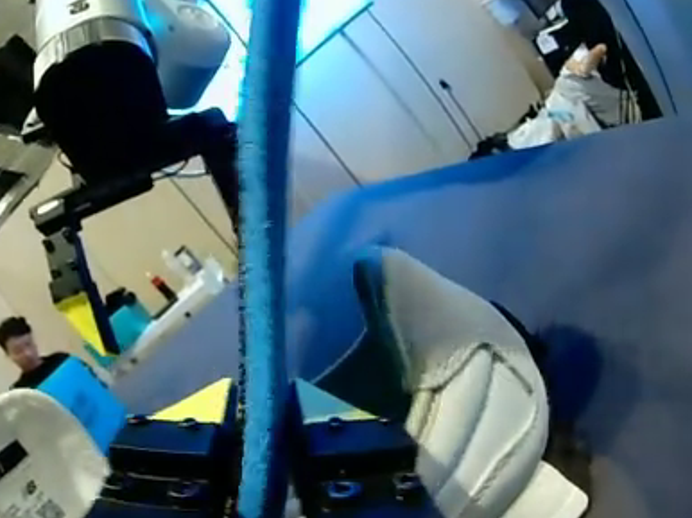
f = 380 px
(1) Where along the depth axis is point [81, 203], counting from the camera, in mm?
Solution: 178 mm or so.
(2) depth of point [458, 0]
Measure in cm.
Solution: 215.8 cm, roughly.
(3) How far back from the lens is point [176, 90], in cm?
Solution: Depth: 32.1 cm.
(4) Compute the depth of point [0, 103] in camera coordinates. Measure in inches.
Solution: That's 132.4 in.
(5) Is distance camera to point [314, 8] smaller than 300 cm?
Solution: yes
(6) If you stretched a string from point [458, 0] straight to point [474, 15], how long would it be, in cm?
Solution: Somewhere around 15.3 cm.
